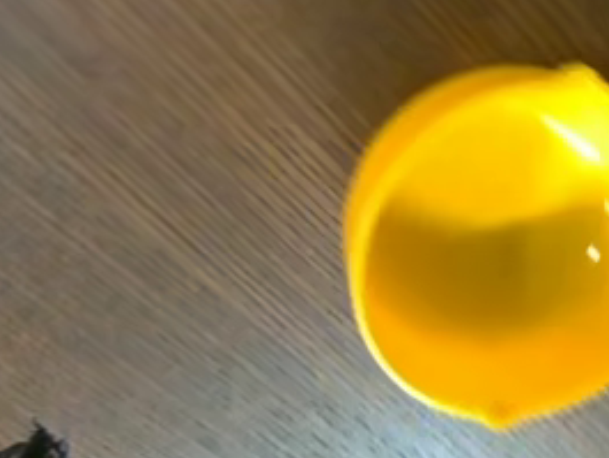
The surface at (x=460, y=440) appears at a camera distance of 179 mm.
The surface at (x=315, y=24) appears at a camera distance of 146 mm.
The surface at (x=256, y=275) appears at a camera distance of 166 mm.
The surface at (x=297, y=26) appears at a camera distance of 146 mm.
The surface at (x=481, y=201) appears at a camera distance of 150 mm.
